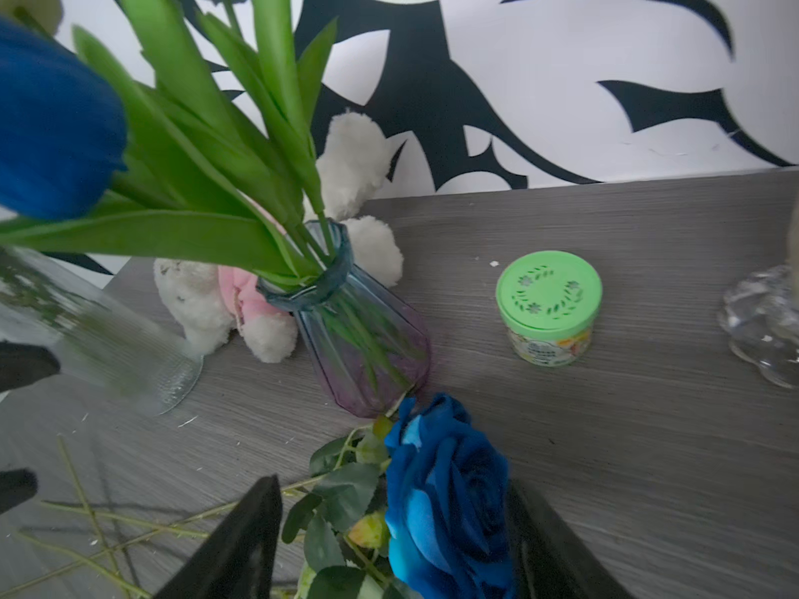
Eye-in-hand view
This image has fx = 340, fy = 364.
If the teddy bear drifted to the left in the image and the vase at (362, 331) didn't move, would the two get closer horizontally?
No

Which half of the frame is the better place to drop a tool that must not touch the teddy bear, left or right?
Right

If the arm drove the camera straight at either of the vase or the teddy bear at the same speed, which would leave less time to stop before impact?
The vase

